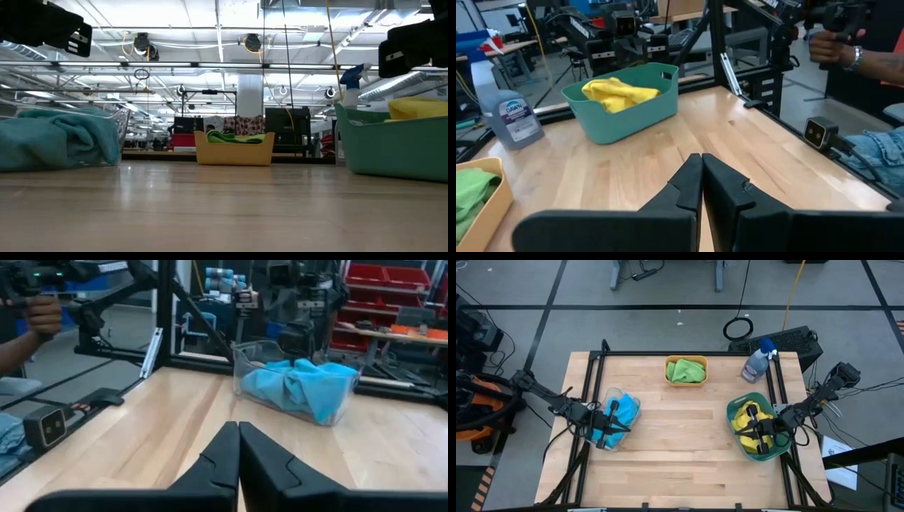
Question: Quick one: depth of pixel (241,411)? I need it in metres. Tell me briefly.
Answer: The distance from the camera to pixel (241,411) is 0.54 m.

Question: In this picture, how far from the camera is pixel (435,356)? I need it in metres. Tell me briefly.
Answer: From where the picture was taken, pixel (435,356) is about 3.47 m away.

Question: Pixel (154,464) from pixel (170,358), distance? I need it in metres. Tell me briefly.
Answer: Pixel (154,464) and pixel (170,358) sit about 0.44 m from each other.

Question: Let me know whether pixel (154,464) is farther from the camera than 0.19 m. (Y/N)
Answer: Y.

Question: In terms of distance to the camera, which is greater: pixel (170,358) or pixel (209,413)? Tell me briefly.
Answer: As for pixel (170,358) and pixel (209,413), the farther away is pixel (170,358).

Question: In this picture, how far from the camera is pixel (171,456)? I need it in metres. Tell me briefly.
Answer: Looking through the camera, pixel (171,456) is about 0.38 m away.

Question: Compute the depth of pixel (312,411) in camera coordinates. I need it in metres. Tell me briefly.
Answer: In camera coordinates, pixel (312,411) has a depth of 0.52 m.

